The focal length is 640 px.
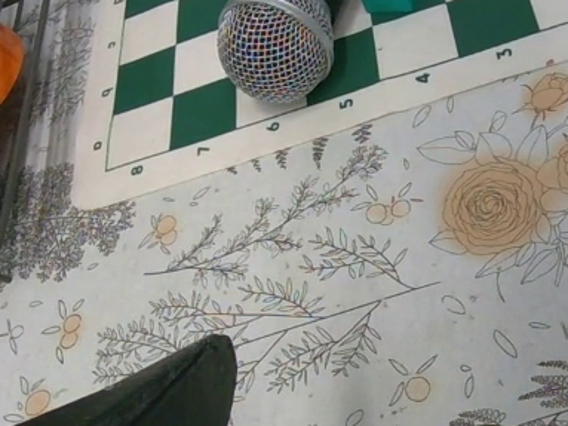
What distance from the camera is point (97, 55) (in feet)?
1.343

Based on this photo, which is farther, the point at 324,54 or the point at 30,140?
the point at 30,140

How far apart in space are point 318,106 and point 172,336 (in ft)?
0.401

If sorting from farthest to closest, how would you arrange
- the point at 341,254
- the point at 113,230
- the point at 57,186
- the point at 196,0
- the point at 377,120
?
the point at 196,0
the point at 57,186
the point at 113,230
the point at 377,120
the point at 341,254

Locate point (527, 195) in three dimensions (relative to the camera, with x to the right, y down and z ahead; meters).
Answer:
(0.094, -0.007, 0.237)

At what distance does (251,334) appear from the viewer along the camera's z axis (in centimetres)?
26.5

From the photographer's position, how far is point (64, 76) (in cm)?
41.3

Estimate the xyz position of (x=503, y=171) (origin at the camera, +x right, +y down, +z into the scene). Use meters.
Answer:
(0.087, -0.017, 0.247)

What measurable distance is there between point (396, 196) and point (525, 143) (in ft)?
0.187

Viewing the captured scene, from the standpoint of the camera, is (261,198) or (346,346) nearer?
(346,346)

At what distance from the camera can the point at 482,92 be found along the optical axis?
0.271 meters

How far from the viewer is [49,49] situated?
43.4 cm

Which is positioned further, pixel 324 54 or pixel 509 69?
pixel 324 54

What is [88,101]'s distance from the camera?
39.0 cm

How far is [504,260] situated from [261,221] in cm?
11.1

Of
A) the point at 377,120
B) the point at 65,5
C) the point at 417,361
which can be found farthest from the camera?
the point at 65,5

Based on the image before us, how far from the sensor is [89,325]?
30.8cm

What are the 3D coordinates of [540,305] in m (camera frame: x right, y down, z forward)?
(0.090, 0.032, 0.214)

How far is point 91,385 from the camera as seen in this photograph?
0.291 meters

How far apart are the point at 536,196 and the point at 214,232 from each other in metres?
0.144

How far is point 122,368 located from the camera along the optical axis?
0.287 metres

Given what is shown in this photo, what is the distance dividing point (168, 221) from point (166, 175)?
0.086 feet

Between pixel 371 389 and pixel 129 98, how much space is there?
8.71 inches
